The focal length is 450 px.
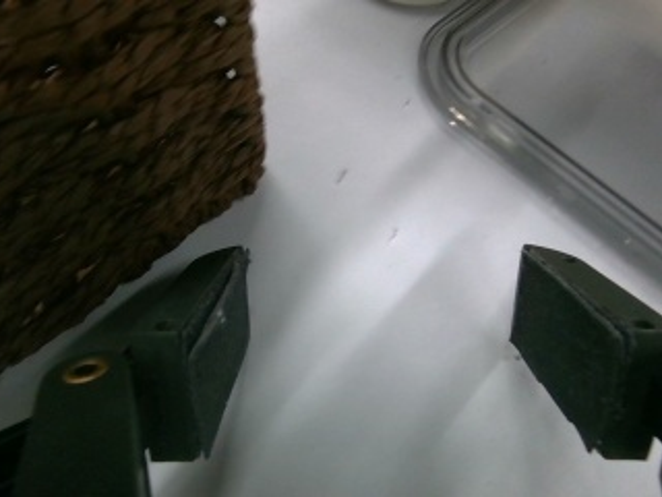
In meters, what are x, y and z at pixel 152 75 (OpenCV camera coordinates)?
(-0.028, -0.027, 0.072)

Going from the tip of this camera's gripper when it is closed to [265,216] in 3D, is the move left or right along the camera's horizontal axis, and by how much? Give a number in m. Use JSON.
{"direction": "left", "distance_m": 0.029}

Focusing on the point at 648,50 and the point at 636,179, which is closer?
the point at 636,179

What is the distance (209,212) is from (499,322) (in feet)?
0.251

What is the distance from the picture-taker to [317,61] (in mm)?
143

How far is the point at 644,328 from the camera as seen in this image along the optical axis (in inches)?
2.55

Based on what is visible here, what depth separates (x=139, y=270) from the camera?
0.340 feet

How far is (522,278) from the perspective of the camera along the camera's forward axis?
0.090 metres

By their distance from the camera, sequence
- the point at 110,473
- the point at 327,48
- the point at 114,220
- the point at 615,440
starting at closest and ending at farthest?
the point at 110,473 < the point at 615,440 < the point at 114,220 < the point at 327,48

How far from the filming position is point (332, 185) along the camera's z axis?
0.124m

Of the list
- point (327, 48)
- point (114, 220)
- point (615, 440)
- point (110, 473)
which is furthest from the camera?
point (327, 48)

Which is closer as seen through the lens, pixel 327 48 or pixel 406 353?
pixel 406 353

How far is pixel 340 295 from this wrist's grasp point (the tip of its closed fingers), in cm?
1.1

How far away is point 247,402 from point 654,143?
0.467ft

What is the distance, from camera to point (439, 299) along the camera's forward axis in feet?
0.367

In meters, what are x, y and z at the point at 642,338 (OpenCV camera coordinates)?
(0.044, 0.013, 0.062)

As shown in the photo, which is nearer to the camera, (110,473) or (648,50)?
(110,473)

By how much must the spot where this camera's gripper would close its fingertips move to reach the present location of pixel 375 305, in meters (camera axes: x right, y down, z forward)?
(-0.001, 0.007, -0.003)

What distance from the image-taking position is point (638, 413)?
65 millimetres

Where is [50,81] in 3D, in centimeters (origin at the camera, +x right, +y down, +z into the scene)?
(-3.8, -2.3, 6.2)

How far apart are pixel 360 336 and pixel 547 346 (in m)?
0.041

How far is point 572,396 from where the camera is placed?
76mm

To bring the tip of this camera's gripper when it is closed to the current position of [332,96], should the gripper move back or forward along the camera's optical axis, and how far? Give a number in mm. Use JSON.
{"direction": "forward", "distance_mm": 24}

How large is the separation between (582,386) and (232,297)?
2.39 inches

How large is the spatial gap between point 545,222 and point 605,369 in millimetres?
64

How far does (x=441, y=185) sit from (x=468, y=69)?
0.046 meters

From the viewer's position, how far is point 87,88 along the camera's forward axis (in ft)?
0.215
